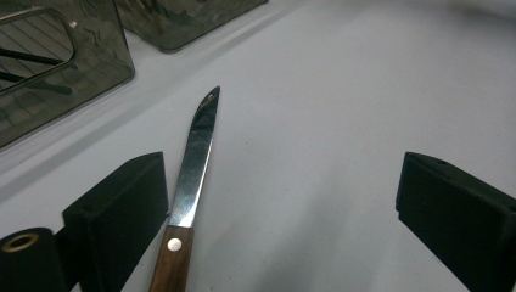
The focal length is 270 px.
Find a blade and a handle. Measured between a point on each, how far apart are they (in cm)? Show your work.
Blade: pixel (194, 166), depth ≈ 15.1 cm
Handle: pixel (170, 270), depth ≈ 11.4 cm
Difference across the image ≈ 4.3 cm
Depth difference = 15.1 - 11.4 = 3.7 cm
Straight-line distance = √(difference across the image² + depth difference²) = √(4.3² + 3.7²) = 5.7 cm
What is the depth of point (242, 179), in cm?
15.2
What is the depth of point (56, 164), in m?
0.145
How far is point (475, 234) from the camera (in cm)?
6.4
